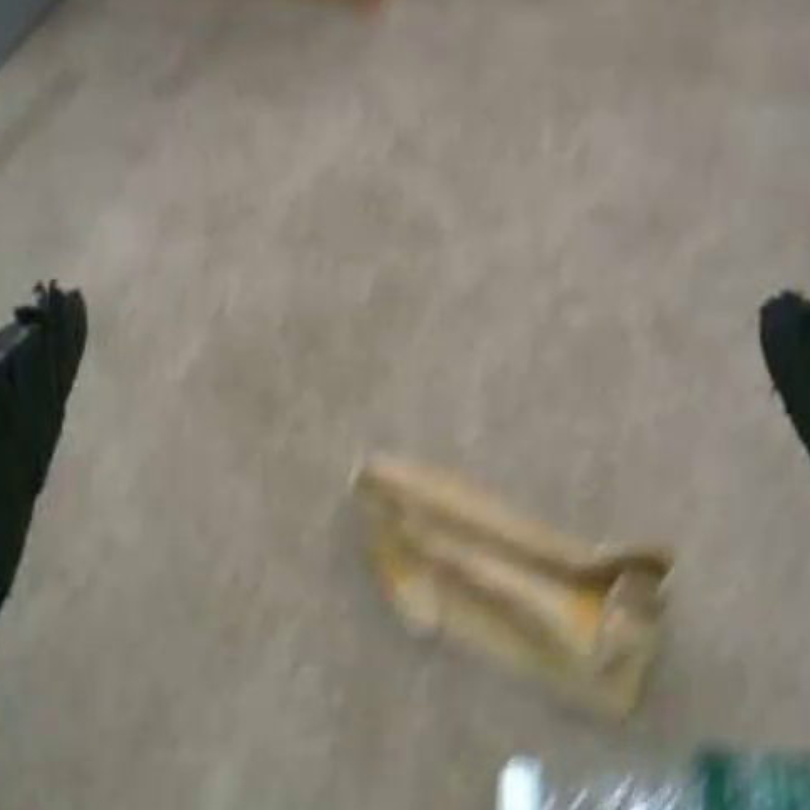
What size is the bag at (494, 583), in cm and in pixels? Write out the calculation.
Actual size: about 17.6 cm
Edges: (365, 537), (658, 642)
Apparent size = sqrt((658 - 365)^2 + (642 - 537)^2) = 311 px
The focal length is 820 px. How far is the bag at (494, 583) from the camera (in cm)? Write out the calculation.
Depth = focal length * actual size / apparent size = 820 * 17.6 / 311 = 46.4 cm
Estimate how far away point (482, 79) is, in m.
0.88
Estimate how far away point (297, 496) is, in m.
0.57
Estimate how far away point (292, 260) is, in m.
0.72
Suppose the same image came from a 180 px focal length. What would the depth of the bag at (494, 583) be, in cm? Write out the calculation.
Depth = focal length * actual size / apparent size = 180 * 17.6 / 311 = 10.2 cm
